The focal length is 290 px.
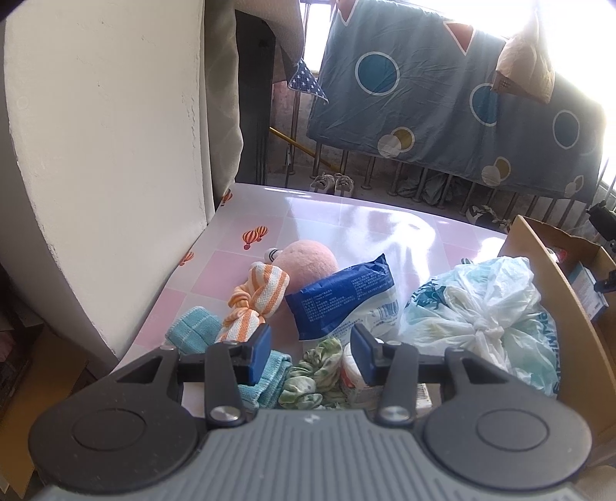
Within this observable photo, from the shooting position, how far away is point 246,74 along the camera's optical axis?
0.579 meters

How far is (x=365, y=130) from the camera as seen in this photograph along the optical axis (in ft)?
4.402

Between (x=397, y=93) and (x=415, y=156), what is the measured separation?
13.78 inches

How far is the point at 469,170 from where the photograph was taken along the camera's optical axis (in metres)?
1.332

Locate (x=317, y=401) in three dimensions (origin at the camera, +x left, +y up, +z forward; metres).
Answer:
(-0.005, -0.127, 0.239)

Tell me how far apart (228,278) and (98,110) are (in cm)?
28.6

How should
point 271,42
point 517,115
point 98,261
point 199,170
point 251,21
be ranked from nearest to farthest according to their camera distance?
point 98,261 < point 199,170 < point 251,21 < point 271,42 < point 517,115

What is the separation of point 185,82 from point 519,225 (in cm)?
56.0

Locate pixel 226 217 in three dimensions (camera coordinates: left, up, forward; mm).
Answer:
(160, 80, 512)

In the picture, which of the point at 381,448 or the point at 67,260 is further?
the point at 67,260

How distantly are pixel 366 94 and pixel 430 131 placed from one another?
0.369 m

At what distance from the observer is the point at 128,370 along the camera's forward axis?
0.073 meters

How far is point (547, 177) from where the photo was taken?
118.9cm

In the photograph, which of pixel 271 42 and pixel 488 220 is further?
pixel 488 220

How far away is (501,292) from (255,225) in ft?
1.317

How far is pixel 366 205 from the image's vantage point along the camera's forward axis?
0.581 metres

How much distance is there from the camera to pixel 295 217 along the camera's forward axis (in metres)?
0.527

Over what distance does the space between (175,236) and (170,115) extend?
0.584 feet

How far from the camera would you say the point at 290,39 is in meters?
0.493

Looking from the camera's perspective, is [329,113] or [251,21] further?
[329,113]

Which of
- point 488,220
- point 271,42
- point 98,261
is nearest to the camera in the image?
point 98,261

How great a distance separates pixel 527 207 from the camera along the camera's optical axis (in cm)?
140.5

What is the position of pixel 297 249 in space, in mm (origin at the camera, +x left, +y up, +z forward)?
(19, 14, 353)
